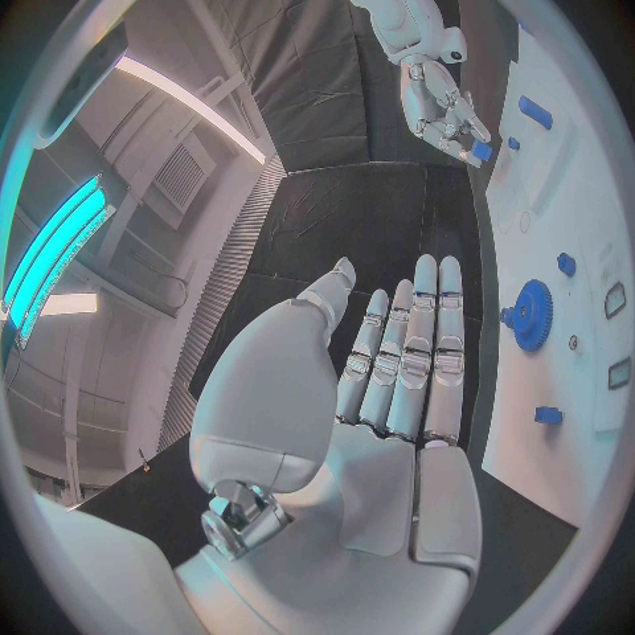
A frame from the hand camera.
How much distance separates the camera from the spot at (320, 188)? 1097 millimetres.
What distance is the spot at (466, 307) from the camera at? 600 millimetres.
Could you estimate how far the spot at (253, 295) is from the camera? 999 millimetres.
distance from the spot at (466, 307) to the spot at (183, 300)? 2035 millimetres.
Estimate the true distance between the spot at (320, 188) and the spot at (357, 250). 534 millimetres.
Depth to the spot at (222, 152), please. 1806 millimetres.
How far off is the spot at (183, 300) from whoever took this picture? 1386 millimetres.
